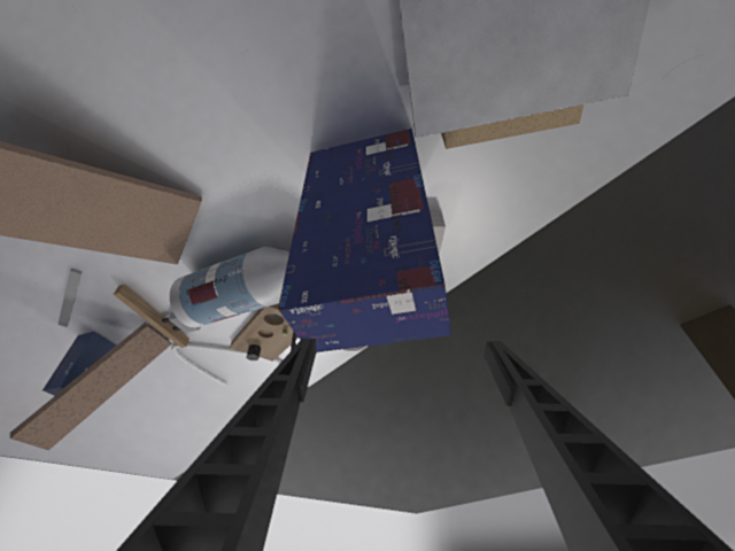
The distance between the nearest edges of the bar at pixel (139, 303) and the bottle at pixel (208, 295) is 95 mm.
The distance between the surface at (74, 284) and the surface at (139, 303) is 78 mm.
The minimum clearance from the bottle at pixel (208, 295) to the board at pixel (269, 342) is 35 mm.
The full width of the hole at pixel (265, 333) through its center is 23 mm.
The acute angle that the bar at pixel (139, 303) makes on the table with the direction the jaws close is 75°.
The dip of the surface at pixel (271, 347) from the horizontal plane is 0°.
